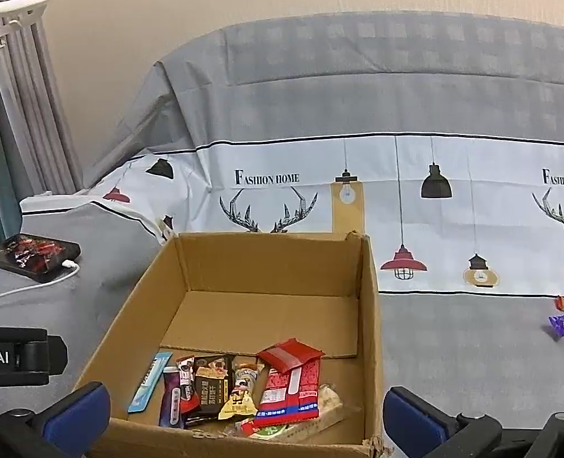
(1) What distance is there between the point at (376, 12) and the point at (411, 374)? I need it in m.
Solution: Straight line: 0.661 m.
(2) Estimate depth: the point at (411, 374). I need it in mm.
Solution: Depth: 494 mm.
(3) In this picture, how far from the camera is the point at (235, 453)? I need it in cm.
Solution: Somewhere near 29.5 cm.
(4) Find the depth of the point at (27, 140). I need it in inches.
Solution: It's roughly 35.1 in from the lens.
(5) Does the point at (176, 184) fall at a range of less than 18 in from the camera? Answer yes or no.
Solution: no
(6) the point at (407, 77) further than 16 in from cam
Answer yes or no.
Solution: yes
